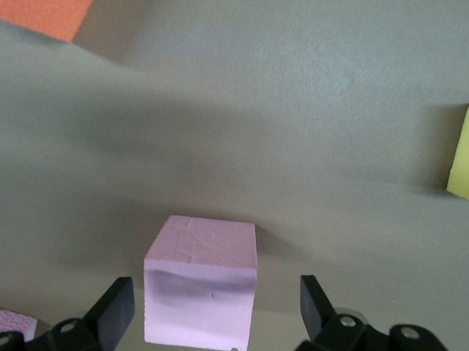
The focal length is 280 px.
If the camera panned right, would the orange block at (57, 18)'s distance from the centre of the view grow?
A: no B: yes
B
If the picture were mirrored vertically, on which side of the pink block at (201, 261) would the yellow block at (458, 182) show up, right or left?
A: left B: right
B
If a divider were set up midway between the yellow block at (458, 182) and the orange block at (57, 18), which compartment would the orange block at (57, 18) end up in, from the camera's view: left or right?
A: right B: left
B
